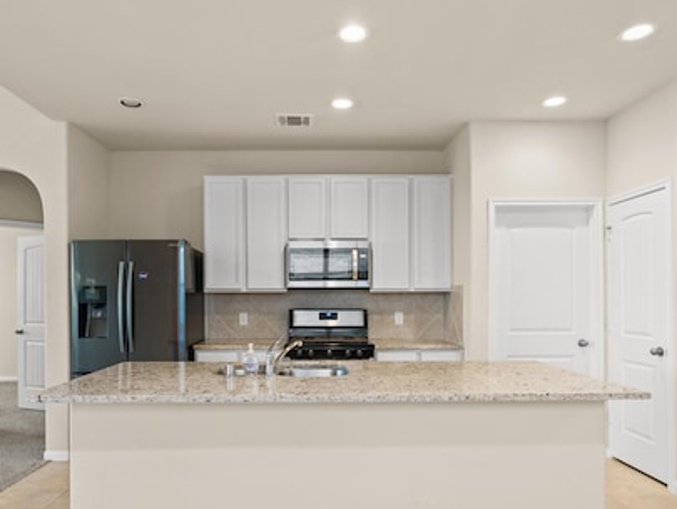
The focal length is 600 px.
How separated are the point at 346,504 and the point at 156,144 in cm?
379

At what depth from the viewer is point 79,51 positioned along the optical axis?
10.8ft

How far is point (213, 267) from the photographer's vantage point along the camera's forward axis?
16.8 feet

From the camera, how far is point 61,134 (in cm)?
458

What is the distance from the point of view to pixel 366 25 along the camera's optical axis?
3.05 metres

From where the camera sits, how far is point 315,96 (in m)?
4.09

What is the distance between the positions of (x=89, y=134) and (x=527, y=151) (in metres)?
3.56

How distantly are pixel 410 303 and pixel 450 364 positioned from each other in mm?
2149

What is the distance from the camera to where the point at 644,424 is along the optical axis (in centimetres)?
418

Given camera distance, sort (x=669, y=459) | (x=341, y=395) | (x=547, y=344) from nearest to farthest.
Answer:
(x=341, y=395)
(x=669, y=459)
(x=547, y=344)

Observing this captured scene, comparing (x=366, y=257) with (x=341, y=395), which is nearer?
(x=341, y=395)

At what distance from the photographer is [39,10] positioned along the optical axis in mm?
2811

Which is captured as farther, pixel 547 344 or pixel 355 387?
pixel 547 344

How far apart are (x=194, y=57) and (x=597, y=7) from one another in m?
2.09

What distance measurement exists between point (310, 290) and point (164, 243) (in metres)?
1.49

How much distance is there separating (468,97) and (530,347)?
200cm

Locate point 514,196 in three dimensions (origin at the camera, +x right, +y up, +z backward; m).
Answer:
(1.35, 0.44, -4.69)

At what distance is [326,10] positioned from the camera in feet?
9.44

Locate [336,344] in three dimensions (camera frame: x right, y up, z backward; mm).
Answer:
(-17, -754, -4960)

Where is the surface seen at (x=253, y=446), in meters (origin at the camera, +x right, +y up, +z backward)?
(-0.39, -0.87, -2.64)

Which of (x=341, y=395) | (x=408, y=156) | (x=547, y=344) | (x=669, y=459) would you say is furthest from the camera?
(x=408, y=156)

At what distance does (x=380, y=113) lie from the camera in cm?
449

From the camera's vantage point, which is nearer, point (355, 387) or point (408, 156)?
point (355, 387)
